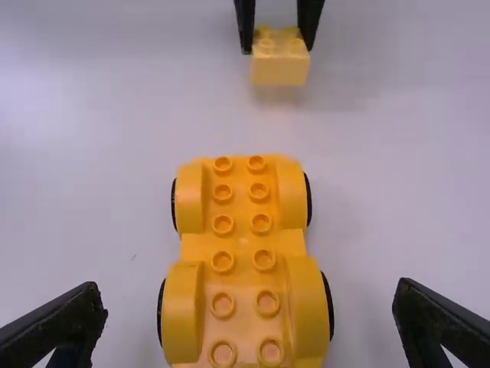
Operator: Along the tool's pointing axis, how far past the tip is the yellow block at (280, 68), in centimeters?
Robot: 11.5 cm
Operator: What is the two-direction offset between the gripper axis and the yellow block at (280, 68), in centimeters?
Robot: right: 1.9 cm and up: 5.9 cm
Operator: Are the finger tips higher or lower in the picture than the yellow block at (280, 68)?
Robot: lower
